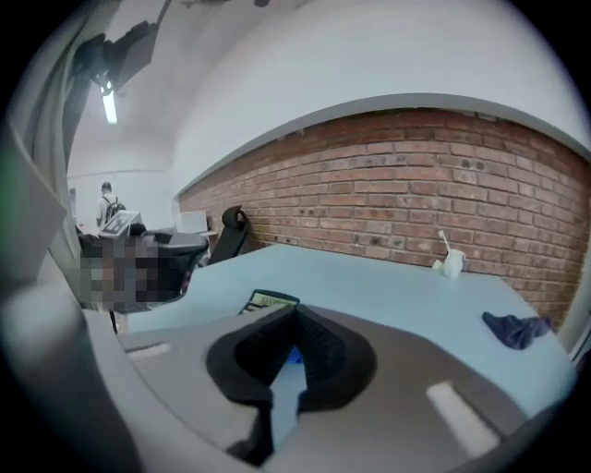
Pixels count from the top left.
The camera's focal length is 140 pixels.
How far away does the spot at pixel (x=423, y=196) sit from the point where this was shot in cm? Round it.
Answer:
44 centimetres or so.
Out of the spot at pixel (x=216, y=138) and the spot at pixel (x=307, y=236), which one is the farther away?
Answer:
The more distant is the spot at pixel (x=216, y=138).
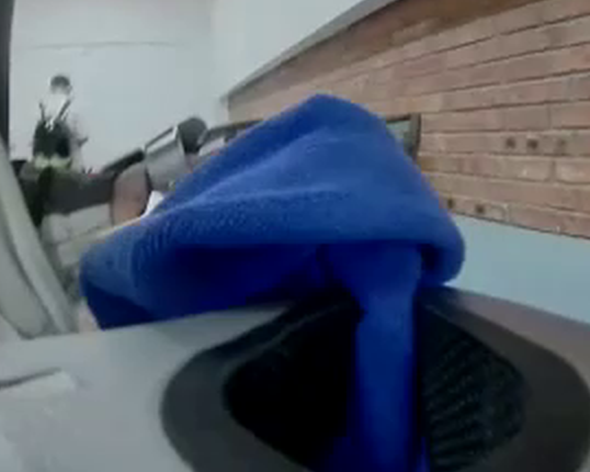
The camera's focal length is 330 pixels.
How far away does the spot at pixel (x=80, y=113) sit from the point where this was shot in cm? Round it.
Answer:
336 centimetres or so.
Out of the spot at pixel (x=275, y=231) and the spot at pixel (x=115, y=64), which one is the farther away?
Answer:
The more distant is the spot at pixel (x=115, y=64).
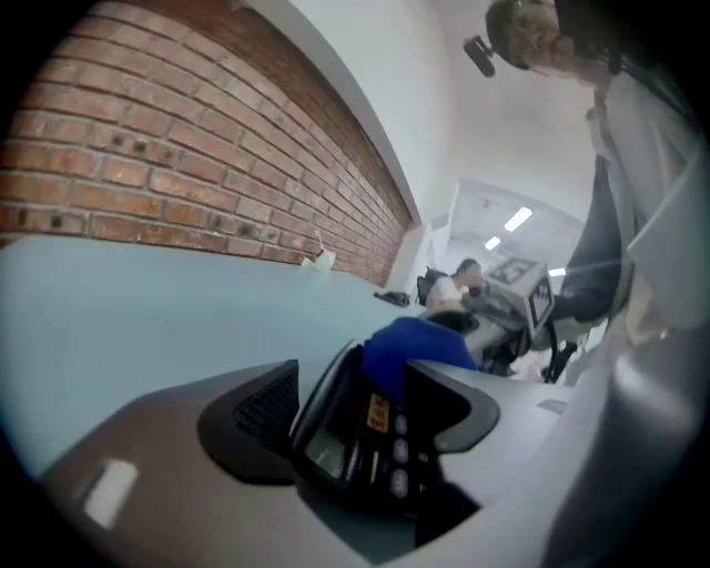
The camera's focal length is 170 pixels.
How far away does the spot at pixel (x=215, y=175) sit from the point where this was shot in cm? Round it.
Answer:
31 centimetres or so.
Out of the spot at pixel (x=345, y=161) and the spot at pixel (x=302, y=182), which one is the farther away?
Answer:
The more distant is the spot at pixel (x=345, y=161).
